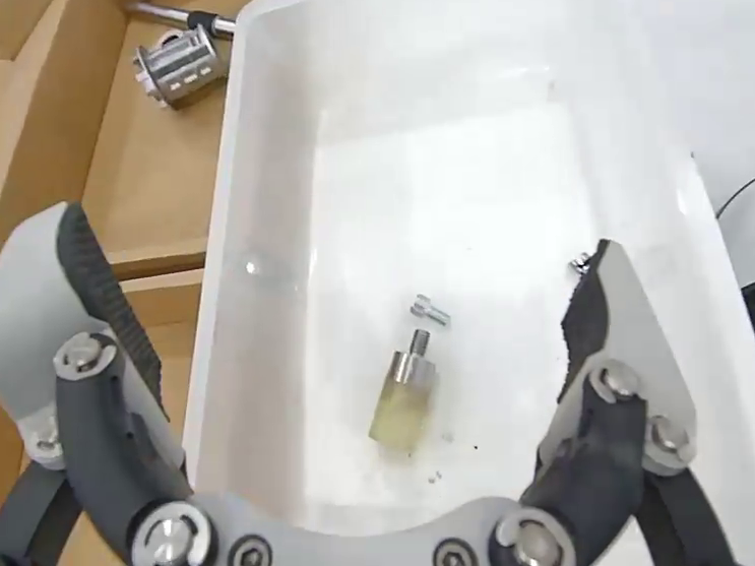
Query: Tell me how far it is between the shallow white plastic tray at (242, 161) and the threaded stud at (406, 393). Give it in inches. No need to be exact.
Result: Just about 6 in.
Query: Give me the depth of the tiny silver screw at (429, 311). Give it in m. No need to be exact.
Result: Estimated at 0.27 m.
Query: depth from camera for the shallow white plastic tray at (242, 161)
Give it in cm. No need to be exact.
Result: 26 cm from the camera.
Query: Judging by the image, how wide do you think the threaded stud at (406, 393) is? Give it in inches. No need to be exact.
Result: Roughly 1 in.
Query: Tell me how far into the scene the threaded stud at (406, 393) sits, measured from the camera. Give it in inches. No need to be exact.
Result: Somewhere near 10 in.
